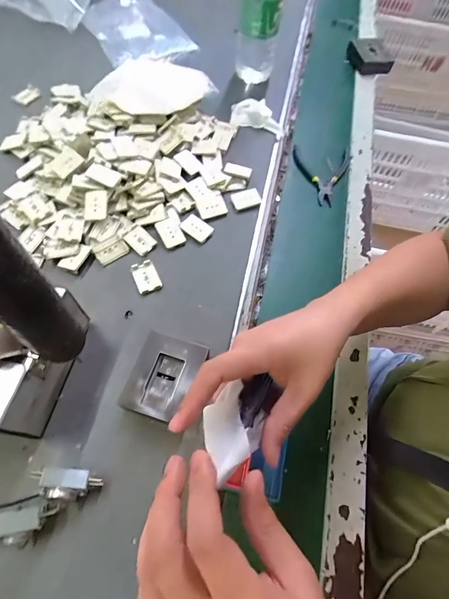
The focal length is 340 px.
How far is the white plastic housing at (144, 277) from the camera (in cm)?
41.0
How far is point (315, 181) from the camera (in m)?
0.547
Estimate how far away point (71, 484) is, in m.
0.283
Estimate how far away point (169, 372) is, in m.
0.334
